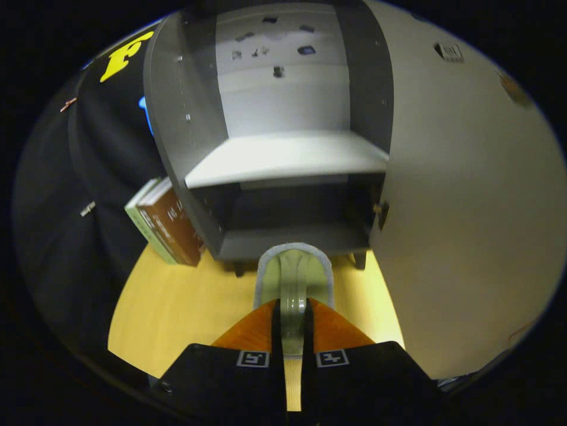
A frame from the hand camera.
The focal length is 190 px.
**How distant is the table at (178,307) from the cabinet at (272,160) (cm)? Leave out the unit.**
49.6

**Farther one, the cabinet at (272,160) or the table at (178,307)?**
table

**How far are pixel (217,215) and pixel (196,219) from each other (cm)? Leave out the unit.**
9.6

